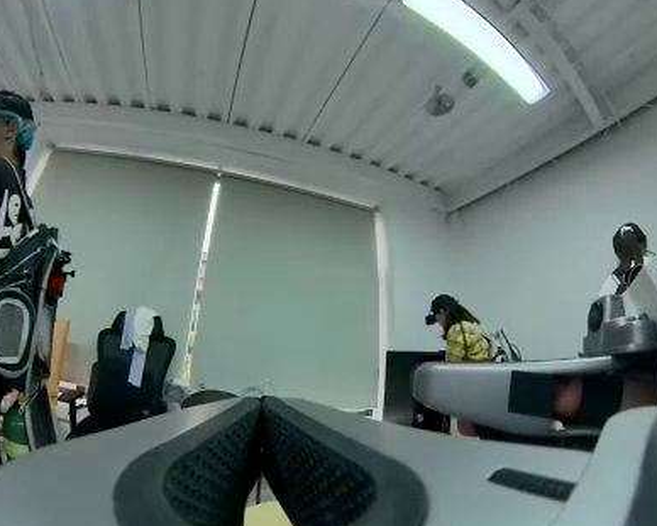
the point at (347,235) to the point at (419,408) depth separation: 101cm
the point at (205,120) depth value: 223cm
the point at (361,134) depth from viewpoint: 263cm
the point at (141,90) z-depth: 173cm
